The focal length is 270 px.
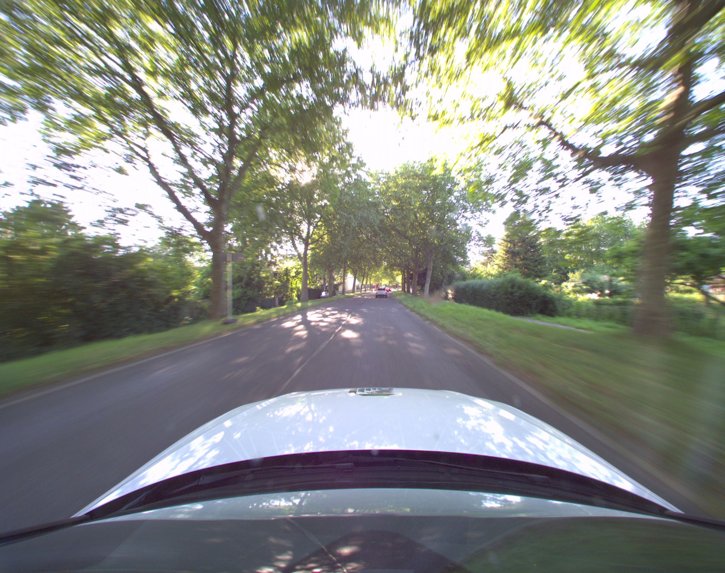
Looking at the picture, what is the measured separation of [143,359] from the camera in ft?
19.5

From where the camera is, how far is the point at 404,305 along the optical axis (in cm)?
2291

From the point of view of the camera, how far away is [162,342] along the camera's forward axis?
705 cm

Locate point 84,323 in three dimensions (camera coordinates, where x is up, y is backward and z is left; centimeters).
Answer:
(-166, -1178, 1231)

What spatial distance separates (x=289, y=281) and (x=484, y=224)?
1060 inches

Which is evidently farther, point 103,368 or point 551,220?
point 551,220

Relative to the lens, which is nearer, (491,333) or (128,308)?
(491,333)

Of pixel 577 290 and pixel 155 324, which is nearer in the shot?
pixel 155 324

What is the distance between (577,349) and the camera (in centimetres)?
558

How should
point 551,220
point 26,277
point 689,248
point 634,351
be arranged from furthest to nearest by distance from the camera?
point 689,248, point 551,220, point 26,277, point 634,351

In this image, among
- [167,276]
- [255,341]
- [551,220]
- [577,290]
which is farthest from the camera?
[577,290]

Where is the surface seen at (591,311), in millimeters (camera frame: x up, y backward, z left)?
(-1728, -17690, -14584)

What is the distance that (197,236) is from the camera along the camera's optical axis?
15.4 meters

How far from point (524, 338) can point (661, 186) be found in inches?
177

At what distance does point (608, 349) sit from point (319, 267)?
40.3 metres

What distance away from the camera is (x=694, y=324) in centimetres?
1246

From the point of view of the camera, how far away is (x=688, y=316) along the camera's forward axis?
42.0 ft

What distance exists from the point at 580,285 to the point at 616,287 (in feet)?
10.2

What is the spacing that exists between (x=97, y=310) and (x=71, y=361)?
33.0 ft

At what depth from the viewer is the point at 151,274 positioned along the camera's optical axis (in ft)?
49.8

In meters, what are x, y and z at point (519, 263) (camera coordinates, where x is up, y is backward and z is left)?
(4.03, -52.66, -29.50)

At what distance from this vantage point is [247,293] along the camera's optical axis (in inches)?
1078

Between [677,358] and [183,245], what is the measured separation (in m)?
17.9
